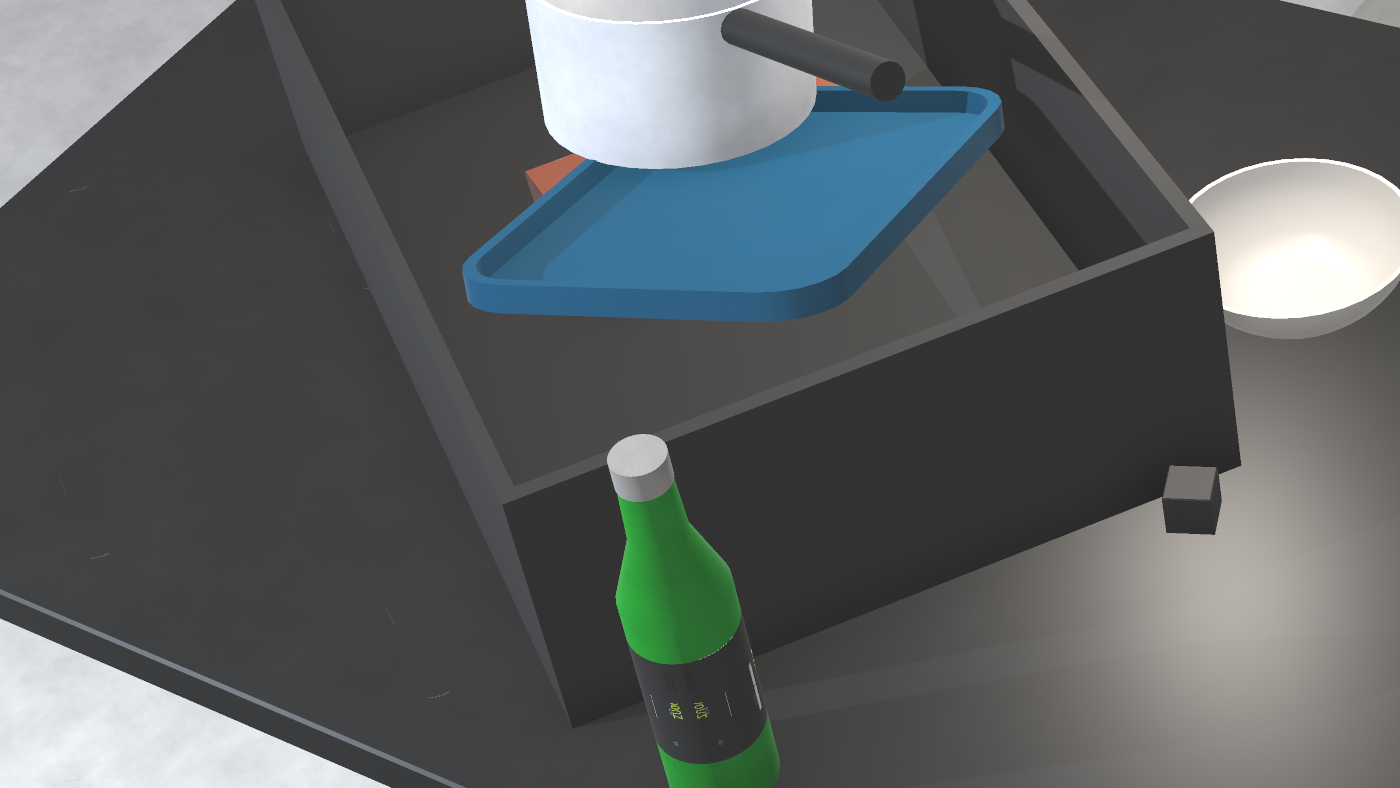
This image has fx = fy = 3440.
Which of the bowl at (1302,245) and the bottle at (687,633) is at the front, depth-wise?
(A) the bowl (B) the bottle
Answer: (B) the bottle
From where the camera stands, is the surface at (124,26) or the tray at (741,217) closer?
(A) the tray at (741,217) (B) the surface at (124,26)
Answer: (A) the tray at (741,217)
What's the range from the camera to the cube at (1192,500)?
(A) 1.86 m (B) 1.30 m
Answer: (A) 1.86 m
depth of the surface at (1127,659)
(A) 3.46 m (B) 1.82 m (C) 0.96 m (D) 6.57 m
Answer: (B) 1.82 m
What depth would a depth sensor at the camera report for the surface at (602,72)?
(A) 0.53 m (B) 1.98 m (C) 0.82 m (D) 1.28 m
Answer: (B) 1.98 m
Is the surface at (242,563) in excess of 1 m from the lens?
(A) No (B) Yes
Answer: (B) Yes
